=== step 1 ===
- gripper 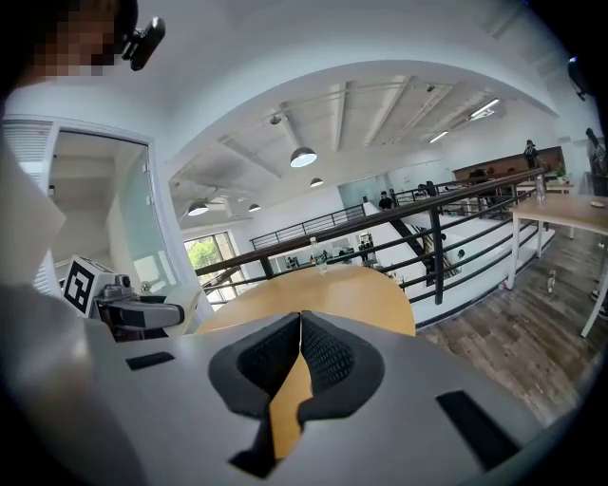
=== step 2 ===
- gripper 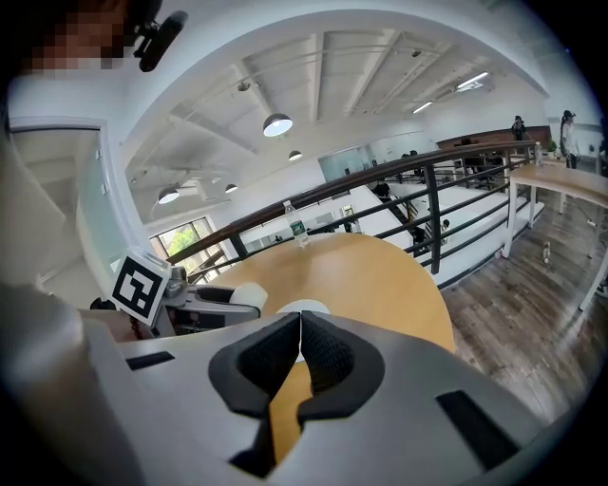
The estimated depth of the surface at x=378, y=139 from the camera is 568 cm.
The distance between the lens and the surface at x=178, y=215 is 372 cm.
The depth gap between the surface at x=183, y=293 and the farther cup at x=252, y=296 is 6 cm.
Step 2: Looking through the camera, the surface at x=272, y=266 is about 64 cm away.
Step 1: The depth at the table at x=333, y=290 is 65 cm.
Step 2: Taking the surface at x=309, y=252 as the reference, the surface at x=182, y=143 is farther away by 217 cm.
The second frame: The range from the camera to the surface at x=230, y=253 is 625 cm.
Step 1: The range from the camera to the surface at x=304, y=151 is 238 cm.
